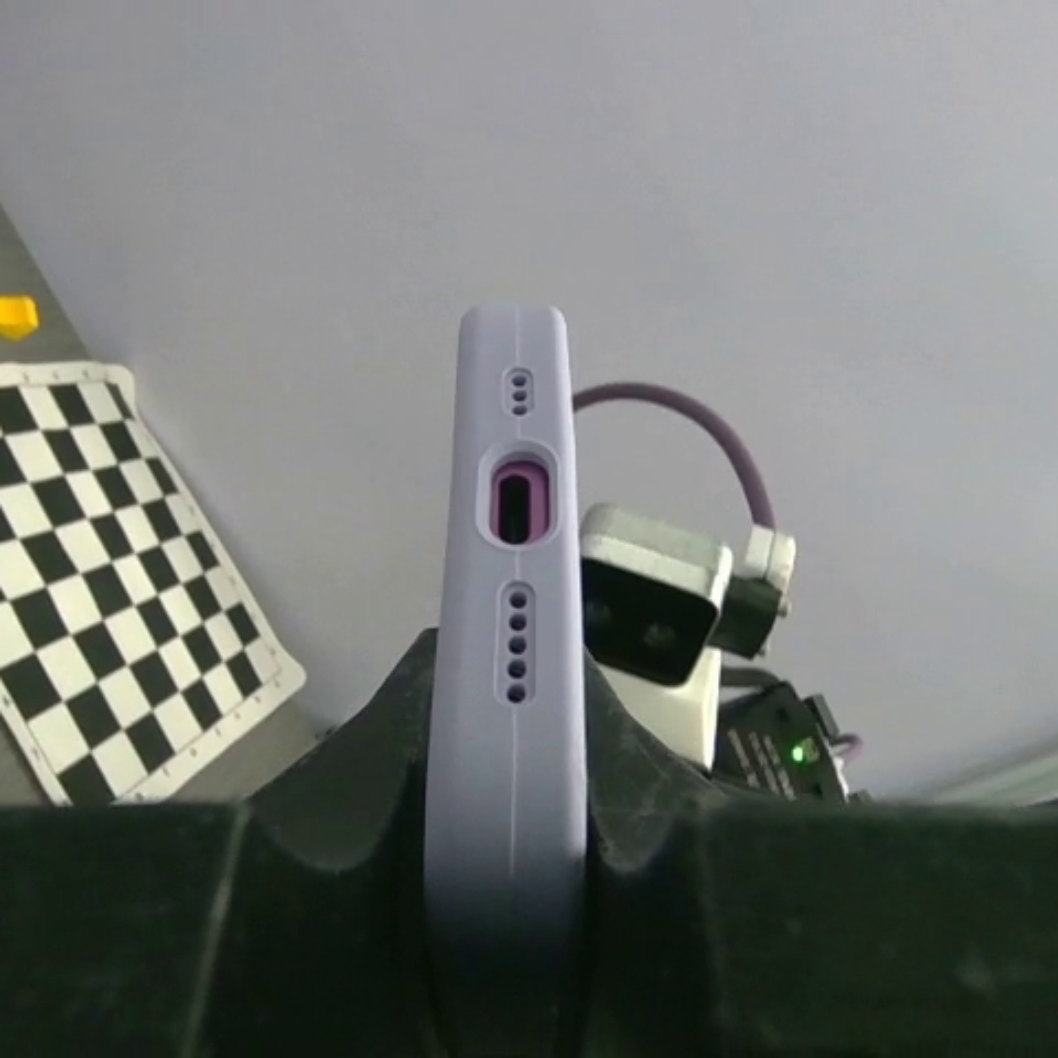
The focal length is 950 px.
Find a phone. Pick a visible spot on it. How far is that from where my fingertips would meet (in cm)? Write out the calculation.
Where the fingertips would meet: at (491, 649), depth ~ 14.9 cm
Phone: at (508, 772), depth ~ 8.2 cm
Ahead = object depth - fingertip depth = 8.2 - 14.9 = -6.7 cm
Right of the fingertips ~ 0.3 cm
Down from the fingertips ~ 0.2 cm
Total distance = sqrt(ahead**2 + right**2 + down**2) = sqrt((-6.7)**2 + 0.3**2 + 0.2**2) = 6.7 cm
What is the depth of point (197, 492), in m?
0.886
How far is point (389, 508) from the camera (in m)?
0.867
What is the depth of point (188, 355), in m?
0.851
